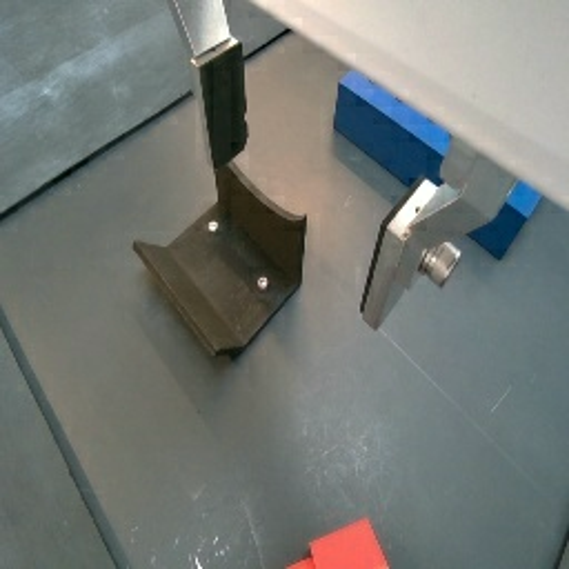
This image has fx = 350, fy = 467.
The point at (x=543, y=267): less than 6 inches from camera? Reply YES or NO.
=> NO
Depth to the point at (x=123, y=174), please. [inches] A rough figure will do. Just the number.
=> 16
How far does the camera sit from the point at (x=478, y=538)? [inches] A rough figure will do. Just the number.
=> 10
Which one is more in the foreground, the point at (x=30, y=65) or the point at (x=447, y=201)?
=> point at (x=447, y=201)
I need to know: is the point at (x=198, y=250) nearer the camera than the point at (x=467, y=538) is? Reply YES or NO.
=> NO
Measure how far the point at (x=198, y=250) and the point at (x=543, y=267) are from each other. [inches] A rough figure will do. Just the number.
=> 14
